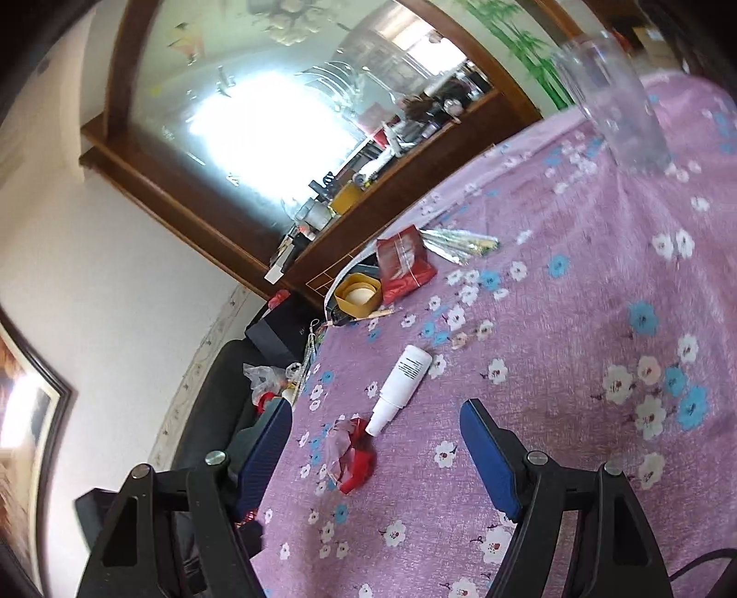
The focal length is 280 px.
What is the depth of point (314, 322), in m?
1.351
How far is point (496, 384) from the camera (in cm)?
20.8
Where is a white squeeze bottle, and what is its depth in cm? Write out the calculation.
Position in the image: (413, 364)
Endpoints: (383, 384), (409, 400)
Size in the image = sqrt((409 - 383)^2 + (400 - 384)^2) = 31 px
Actual size: about 2.9 cm
Distance = focal length * actual size / size in the image = 280 * 2.9 / 31 = 26.2 cm
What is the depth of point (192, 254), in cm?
144.1
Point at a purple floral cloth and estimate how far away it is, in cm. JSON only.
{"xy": [592, 335], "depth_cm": 16.0}
